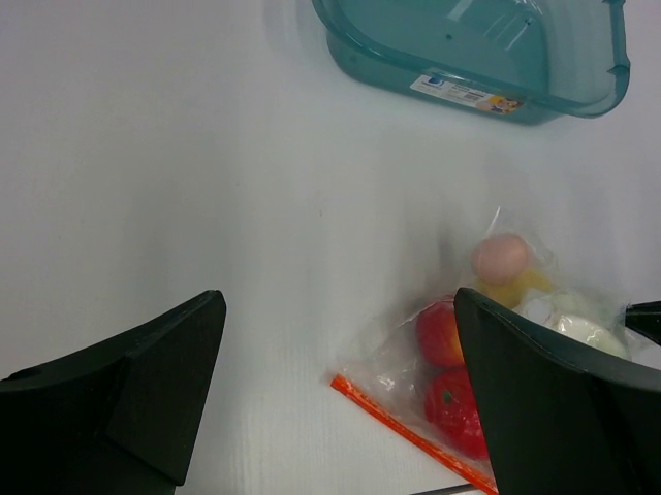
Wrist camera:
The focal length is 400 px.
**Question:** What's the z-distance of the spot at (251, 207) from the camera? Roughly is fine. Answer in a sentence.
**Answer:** From where the picture was taken, the spot at (251, 207) is about 0.39 m away.

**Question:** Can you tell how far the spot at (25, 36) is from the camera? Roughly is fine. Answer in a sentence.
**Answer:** From the viewpoint of this photo, the spot at (25, 36) is 0.37 m away.

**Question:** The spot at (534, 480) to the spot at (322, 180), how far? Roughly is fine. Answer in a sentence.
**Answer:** The vector from the spot at (534, 480) to the spot at (322, 180) has a length of 0.35 m.

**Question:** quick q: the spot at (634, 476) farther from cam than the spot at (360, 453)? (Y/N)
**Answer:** N

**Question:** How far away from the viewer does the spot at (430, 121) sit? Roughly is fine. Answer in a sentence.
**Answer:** In camera coordinates, the spot at (430, 121) has a depth of 0.46 m.

